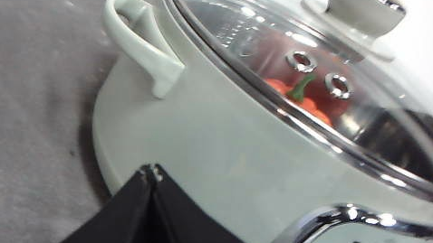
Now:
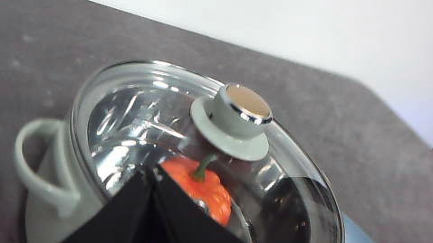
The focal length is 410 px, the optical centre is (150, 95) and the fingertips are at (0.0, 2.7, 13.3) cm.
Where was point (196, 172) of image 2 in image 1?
[293, 92]
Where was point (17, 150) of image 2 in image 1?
[108, 7]
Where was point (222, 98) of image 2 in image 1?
out of view
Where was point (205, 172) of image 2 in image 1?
[303, 93]
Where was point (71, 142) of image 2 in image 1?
[170, 13]
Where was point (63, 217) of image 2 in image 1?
[160, 93]
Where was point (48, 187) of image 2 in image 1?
[147, 45]
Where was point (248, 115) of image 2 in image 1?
out of view
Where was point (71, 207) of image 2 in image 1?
[171, 79]
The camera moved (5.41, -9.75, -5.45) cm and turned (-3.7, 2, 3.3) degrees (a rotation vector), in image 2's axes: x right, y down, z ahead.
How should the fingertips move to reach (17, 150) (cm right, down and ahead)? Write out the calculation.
In image 1: (108, 7)
Lens distortion: small
Without the rotation = (108, 7) rotated by (3.7, -2, -3.3) degrees = (87, -19)
Shift in y = -19 - 150 = -169 px
Pixels from centre = -19 - 95 = -114 px
Depth = (focal length · move down - pixels from centre · move ahead) / shift = (410 · (-9.75) - (-114) · (-5.45)) / (-169) = (-3997.5 - 621.3) / (-169) = -4618.8 / (-169) = 27.3 cm
Right of the camera = (x - centre x) · depth / focal length = (17 - 150) · 27.3 / 410 = -8.9 cm
Down from the camera = (y - centre y) · depth / focal length = (150 - 95) · 27.3 / 410 = 3.7 cm
From the fingertips = (right, down, depth) - fingertips = (-8.9, 3.7, 27.3) - (0.0, 2.7, 13.3) = (-8.9, 1.0, 14.0) cm
Would closing now pinch that exact spot? no
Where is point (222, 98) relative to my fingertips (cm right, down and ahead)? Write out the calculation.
In image 1: out of view, so can't triangulate
Estimated depth ≈ 31.0 cm
Right of the camera = (x - centre x) · depth / focal length = (222 - 150) · 31.0 / 410 = 5.4 cm
Down from the camera = (y - centre y) · depth / focal length = (98 - 95) · 31.0 / 410 = 0.2 cm
From the fingertips = (right, down, depth) - fingertips = (5.4, 0.2, 31.0) - (0.0, 2.7, 13.3) = (5.4, -2.5, 17.7) cm
Would closing now pinch that exact spot? no
